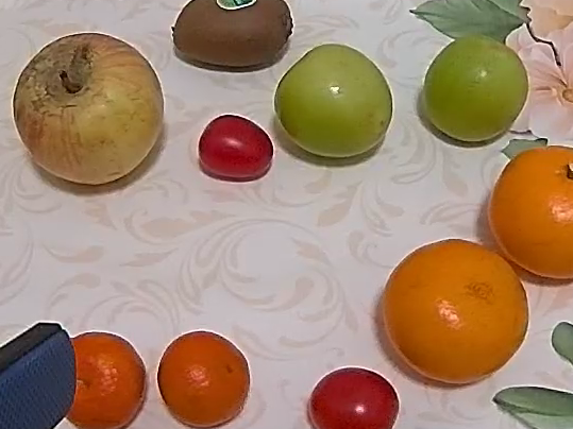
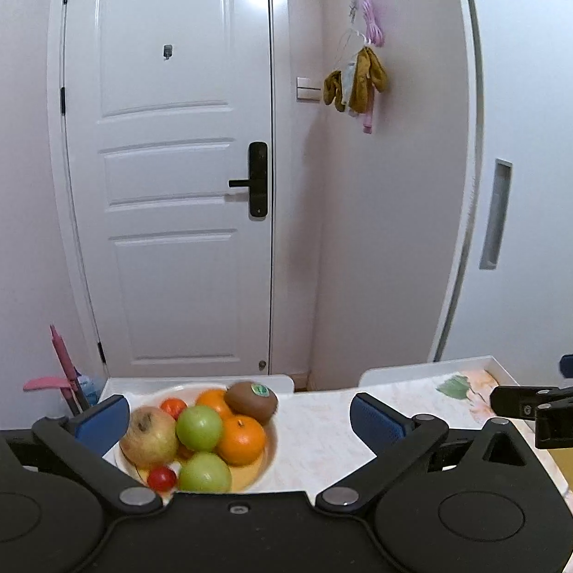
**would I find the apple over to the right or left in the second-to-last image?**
left

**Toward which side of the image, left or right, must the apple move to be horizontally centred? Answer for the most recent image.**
right

